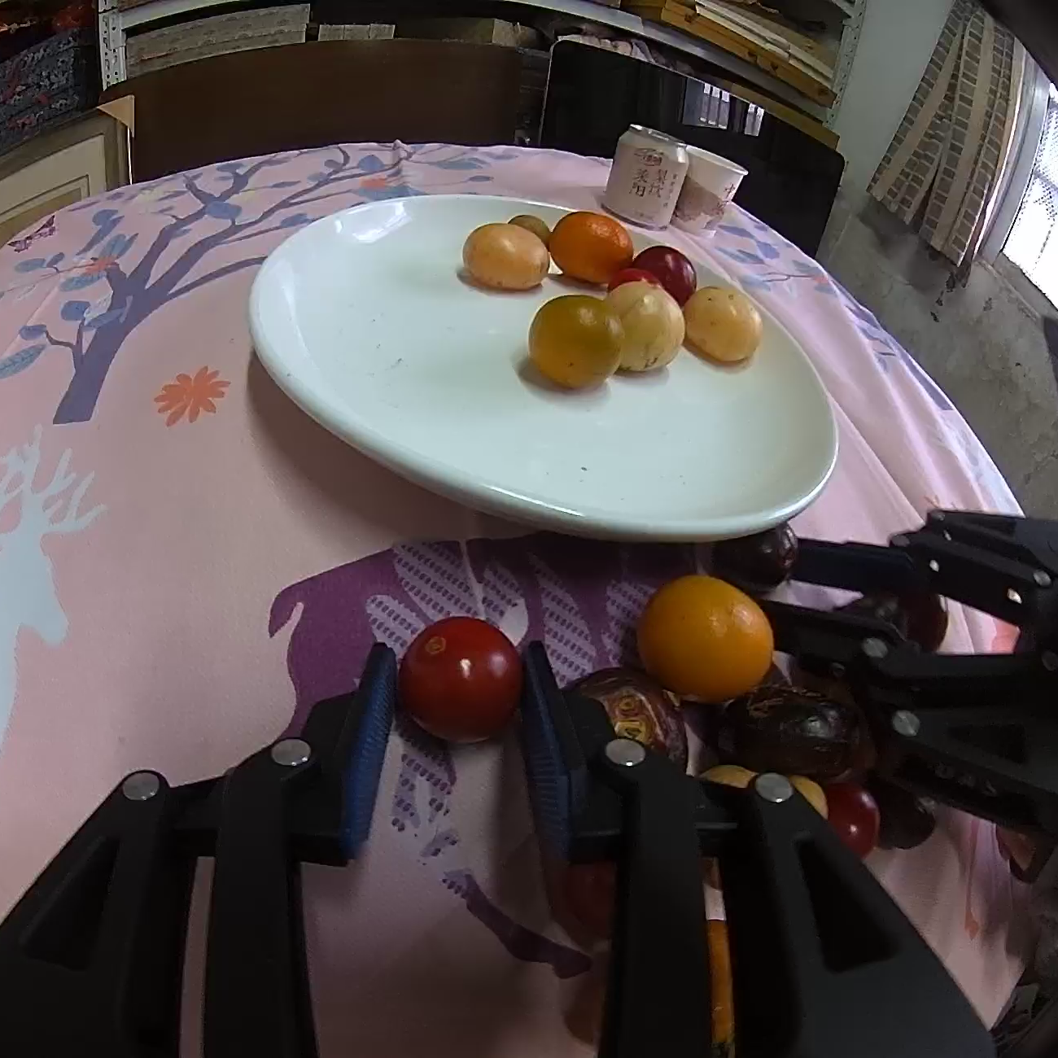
### Could you tell me whether the red cherry tomato at (x=461, y=674) would fit into a gap 18 mm wide? Answer yes or no.
No.

### Would you say the white plate or the red cherry tomato at (x=461, y=674) is farther from the camera?
The white plate.

